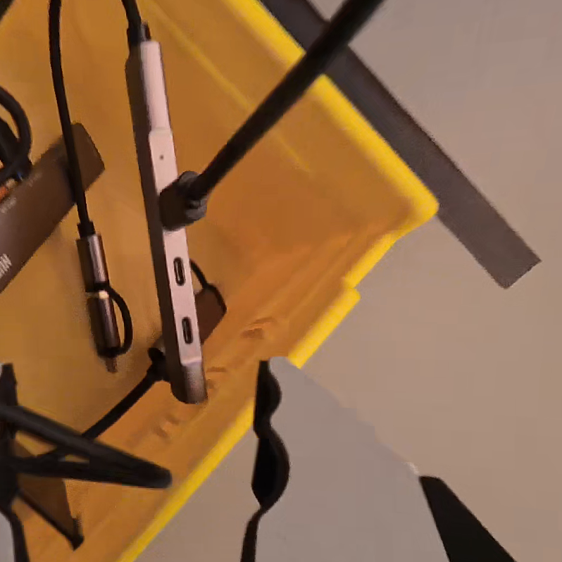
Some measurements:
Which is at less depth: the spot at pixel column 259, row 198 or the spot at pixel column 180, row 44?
the spot at pixel column 180, row 44
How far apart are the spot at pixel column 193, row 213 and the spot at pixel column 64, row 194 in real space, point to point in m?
approx. 0.08 m
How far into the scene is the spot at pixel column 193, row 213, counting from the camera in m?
approx. 0.16 m
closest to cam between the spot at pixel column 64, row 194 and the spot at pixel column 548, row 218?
the spot at pixel column 64, row 194
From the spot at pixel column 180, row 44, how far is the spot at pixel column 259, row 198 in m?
approx. 0.06 m
